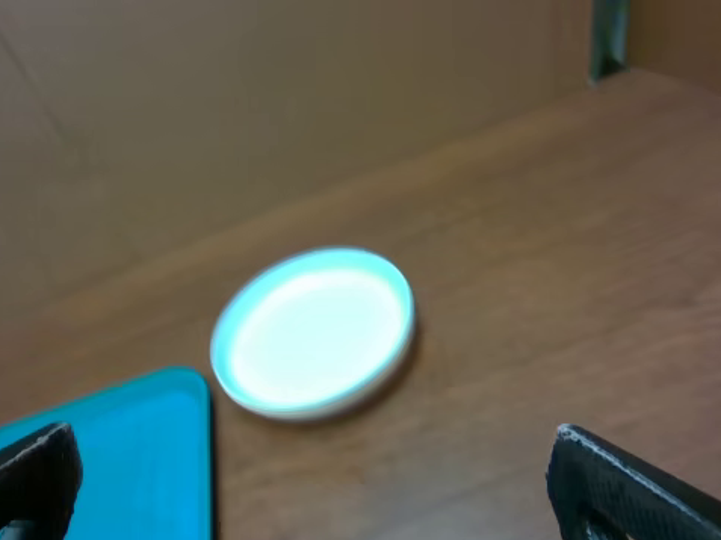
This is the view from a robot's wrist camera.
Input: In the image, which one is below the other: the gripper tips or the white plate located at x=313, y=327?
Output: the gripper tips
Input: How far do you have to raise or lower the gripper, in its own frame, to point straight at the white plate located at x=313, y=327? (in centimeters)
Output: down: 16.8cm
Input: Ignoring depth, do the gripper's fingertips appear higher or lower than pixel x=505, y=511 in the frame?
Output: higher
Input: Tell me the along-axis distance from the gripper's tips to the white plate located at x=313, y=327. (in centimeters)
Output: 32.5cm
